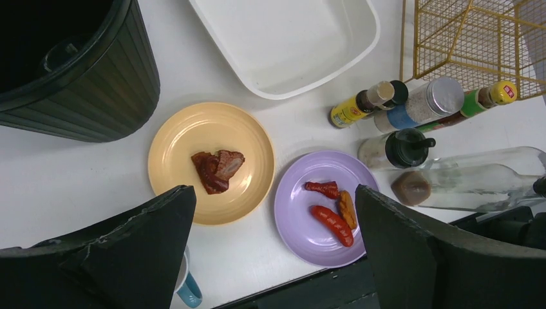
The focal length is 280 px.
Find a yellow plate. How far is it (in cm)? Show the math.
Location: (211, 127)
Endpoints: (163, 125), (263, 198)
Size in pixels = sqrt((263 - 163)**2 + (198 - 125)**2) = 124 px
True size ~ 19.9 cm
Distance from the camera = focal length * true size / size in pixels = 280 * 19.9 / 124 = 44.9 cm
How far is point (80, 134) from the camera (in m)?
0.339
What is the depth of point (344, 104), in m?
0.463
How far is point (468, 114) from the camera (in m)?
0.431
